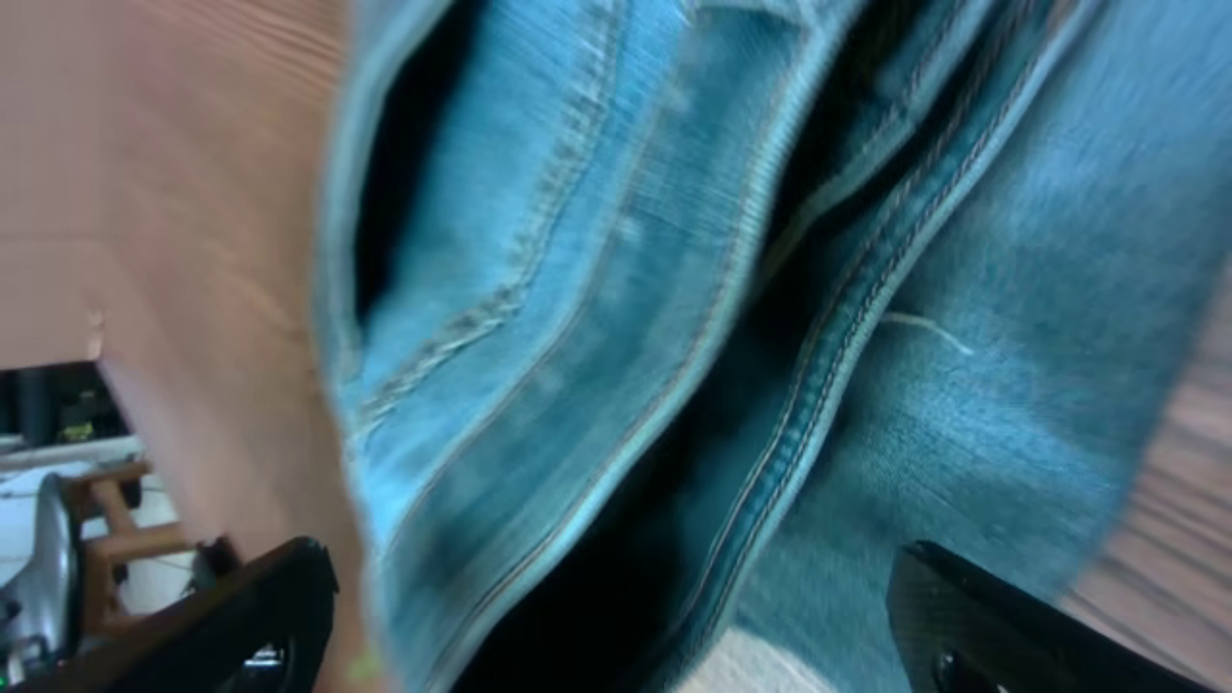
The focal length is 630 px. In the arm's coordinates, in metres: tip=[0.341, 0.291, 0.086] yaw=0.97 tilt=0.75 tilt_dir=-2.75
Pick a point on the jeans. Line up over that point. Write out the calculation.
Jeans: pixel (878, 185)
Where the gripper would land: (810, 470)
Gap right in the picture ≈ 0.019 m
Gap up in the picture ≈ 0.068 m
Picture right, in the arm's axes = (cos(yaw), sin(yaw)) = (cos(0.97), sin(0.97)) = (0.565, 0.825)
Picture up, in the arm's axes = (-sin(yaw), cos(yaw)) = (-0.825, 0.565)
Move = gap right · picture right + gap up · picture up = 0.019 · (0.565, 0.825) + 0.068 · (-0.825, 0.565) = (-0.045, 0.054) m
Target = tip + move = (0.341, 0.291) + (-0.045, 0.054) = (0.296, 0.345) m
Length of the move = √((-0.045)² + 0.054²) = 0.070 m
Lined up already (within 0.02 m)? 0.070 ≥ 0.02, so no
